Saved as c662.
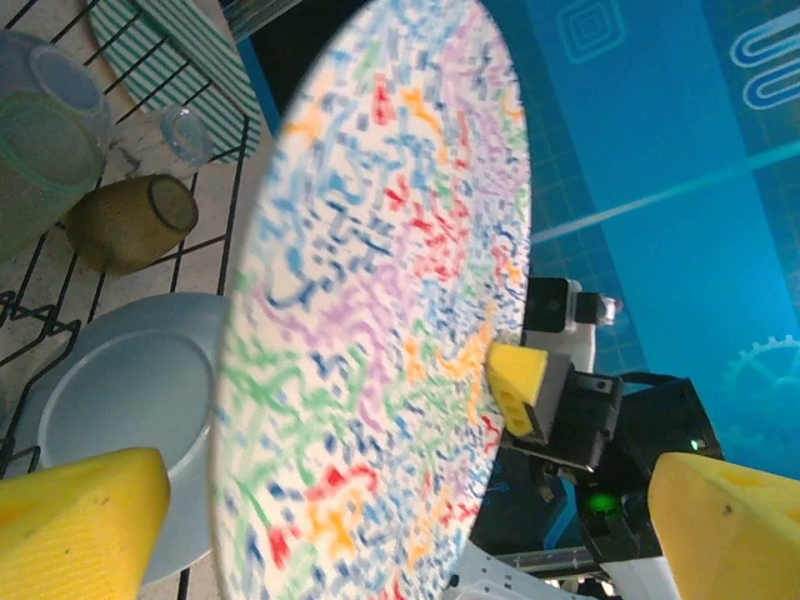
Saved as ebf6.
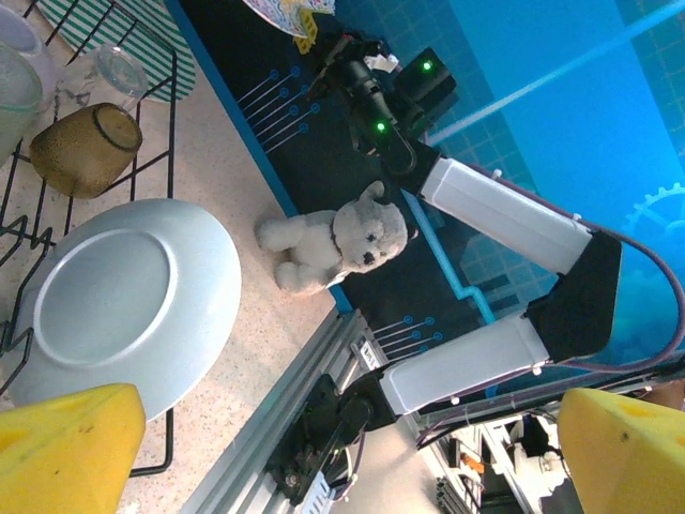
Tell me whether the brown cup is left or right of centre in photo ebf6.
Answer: Left
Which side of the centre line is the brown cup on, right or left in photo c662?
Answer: Left
